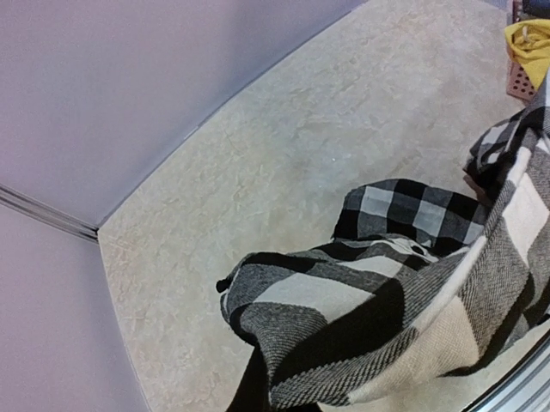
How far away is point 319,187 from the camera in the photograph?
0.456 meters

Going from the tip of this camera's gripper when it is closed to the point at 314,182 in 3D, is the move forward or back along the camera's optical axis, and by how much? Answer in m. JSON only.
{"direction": "forward", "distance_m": 0.370}

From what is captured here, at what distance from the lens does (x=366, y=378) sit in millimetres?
61

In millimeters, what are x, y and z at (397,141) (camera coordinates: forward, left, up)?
(428, -197, 96)

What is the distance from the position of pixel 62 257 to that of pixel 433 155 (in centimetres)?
77.4

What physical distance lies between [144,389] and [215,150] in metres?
0.500

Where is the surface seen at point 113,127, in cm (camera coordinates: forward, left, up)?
(54.5, 33.7, 15.8)

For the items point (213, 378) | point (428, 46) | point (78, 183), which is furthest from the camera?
point (78, 183)

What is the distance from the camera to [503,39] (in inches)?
15.80

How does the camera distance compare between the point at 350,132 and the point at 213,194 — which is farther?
the point at 213,194

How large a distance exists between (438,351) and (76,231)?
0.801m

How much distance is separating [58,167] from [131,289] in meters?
0.315

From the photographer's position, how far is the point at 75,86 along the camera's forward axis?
0.437m

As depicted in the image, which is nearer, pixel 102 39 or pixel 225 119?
pixel 102 39

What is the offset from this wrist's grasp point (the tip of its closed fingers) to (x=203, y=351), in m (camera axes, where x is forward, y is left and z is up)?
(0.336, 0.114, -0.193)

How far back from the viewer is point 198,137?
2.050 feet

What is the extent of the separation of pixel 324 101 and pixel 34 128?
576 millimetres

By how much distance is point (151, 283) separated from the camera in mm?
527

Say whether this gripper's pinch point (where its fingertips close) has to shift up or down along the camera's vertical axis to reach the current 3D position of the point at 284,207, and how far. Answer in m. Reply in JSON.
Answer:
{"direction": "up", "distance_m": 0.044}

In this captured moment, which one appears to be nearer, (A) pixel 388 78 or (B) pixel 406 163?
(B) pixel 406 163

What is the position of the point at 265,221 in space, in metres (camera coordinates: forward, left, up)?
(0.474, 0.013, -0.031)

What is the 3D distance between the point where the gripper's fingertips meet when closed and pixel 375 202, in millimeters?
300

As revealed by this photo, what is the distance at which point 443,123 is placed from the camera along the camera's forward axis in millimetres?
405

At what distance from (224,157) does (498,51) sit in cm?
59.4

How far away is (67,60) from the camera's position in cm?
39.5

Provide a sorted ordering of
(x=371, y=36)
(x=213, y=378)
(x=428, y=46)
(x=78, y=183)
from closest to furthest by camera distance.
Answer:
(x=213, y=378) → (x=428, y=46) → (x=371, y=36) → (x=78, y=183)

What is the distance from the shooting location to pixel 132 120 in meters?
0.559
